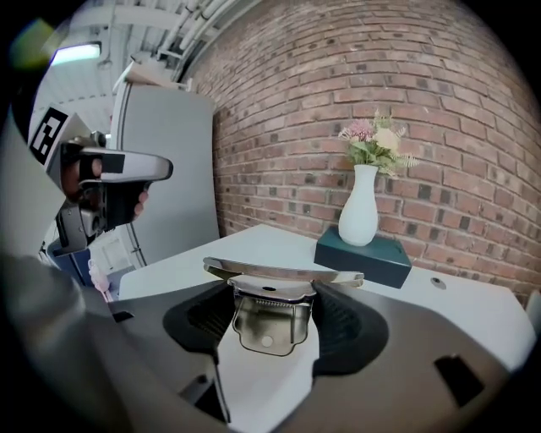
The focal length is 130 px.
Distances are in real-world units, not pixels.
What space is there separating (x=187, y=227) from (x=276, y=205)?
55.1 centimetres

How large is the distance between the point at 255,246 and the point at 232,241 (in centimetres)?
10.4

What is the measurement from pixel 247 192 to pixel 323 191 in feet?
1.372

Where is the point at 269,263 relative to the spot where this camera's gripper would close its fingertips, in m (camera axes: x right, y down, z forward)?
(-0.004, 0.083, 0.257)

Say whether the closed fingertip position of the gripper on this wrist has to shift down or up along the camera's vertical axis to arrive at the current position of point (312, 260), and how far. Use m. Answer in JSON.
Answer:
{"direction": "down", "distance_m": 0.080}

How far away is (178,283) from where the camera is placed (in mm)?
259

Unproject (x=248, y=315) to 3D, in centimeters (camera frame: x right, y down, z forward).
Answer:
(-1.7, 6.8, 7.6)

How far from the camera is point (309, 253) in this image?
0.412m

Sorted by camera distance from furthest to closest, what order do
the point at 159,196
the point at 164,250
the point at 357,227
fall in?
the point at 164,250
the point at 159,196
the point at 357,227

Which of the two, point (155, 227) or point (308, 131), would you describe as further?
point (155, 227)

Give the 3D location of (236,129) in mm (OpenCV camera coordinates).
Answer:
(-214, -508, 647)

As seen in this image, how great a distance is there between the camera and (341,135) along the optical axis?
0.240m

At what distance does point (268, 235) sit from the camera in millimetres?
546

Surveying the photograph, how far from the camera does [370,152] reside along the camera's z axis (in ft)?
0.720

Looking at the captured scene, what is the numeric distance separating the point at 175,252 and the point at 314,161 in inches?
33.88

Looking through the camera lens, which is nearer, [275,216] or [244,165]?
[275,216]

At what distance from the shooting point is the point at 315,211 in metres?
0.485

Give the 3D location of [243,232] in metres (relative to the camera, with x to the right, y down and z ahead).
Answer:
(-0.136, 0.073, 0.569)

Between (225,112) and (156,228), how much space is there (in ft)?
2.698

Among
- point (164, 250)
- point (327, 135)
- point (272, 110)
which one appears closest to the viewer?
point (327, 135)

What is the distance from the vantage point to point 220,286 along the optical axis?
7.5 centimetres

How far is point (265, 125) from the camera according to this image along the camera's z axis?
20.72 inches

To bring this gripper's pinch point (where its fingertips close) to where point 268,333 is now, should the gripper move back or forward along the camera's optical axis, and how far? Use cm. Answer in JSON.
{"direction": "back", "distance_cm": 3.5}

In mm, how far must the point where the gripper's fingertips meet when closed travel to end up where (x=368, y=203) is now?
312

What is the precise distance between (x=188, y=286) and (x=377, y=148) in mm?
532

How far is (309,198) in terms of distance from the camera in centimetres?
48.8

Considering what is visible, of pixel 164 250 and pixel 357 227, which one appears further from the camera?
pixel 164 250
